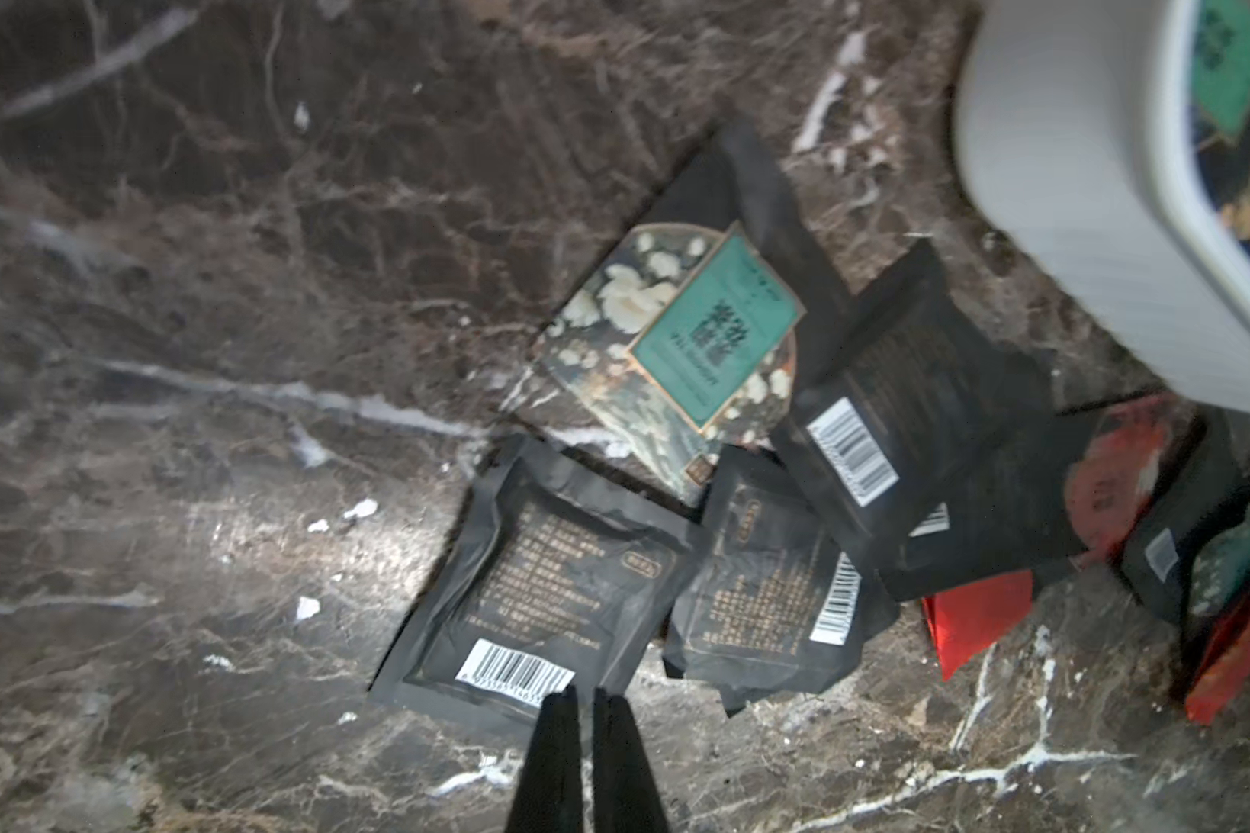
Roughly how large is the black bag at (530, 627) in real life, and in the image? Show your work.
Real span ≈ 8.6 cm
Endpoints: (479, 724), (609, 482)
Apparent span = √((609 − 479)² + (724 − 482)²) = 275 px
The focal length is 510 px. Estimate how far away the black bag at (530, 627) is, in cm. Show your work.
Distance from the camera = focal length × real span / apparent span = 510 × 8.6 / 275 = 15.9 cm
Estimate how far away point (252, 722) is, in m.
0.145
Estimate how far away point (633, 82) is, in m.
0.139
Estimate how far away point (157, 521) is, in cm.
12.7
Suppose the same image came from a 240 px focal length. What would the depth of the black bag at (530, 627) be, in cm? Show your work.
Distance from the camera = focal length × real span / apparent span = 240 × 8.6 / 275 = 7.5 cm
